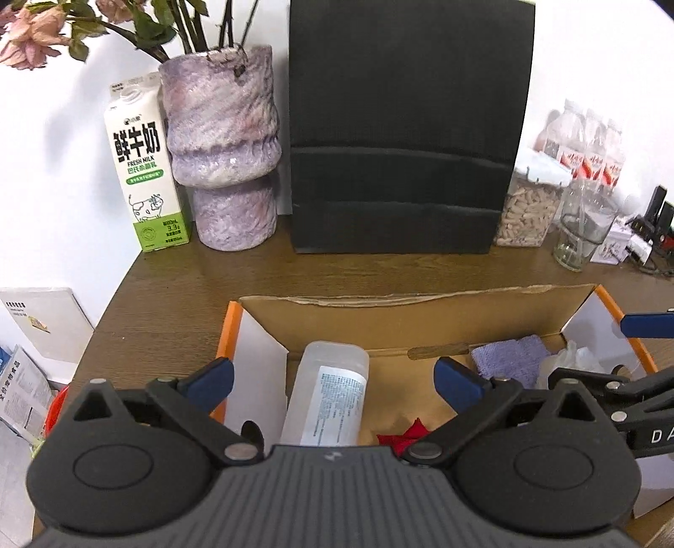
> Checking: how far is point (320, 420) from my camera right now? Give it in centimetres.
15.4 cm
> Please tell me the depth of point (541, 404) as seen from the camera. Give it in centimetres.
7.7 cm
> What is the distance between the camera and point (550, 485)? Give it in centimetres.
4.0 cm
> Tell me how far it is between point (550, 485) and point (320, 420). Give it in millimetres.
129 mm
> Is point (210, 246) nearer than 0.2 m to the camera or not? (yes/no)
No
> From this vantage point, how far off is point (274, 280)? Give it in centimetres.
34.3 cm
